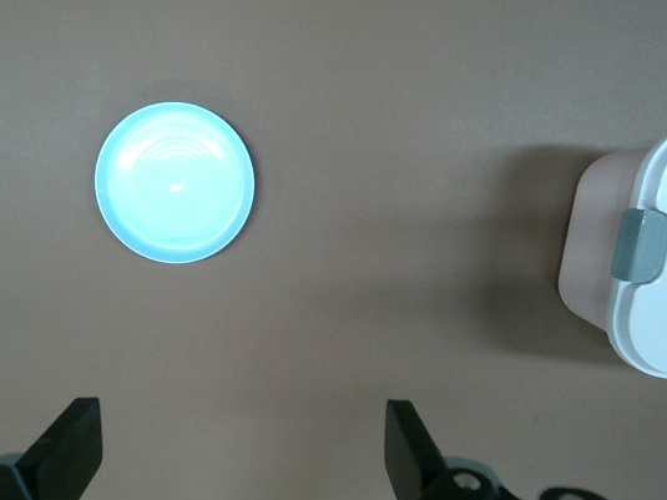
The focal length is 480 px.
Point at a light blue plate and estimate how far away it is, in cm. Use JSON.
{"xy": [173, 171], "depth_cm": 57.2}
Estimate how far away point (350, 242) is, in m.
0.584
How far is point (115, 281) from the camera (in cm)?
59.7
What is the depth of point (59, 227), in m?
0.589
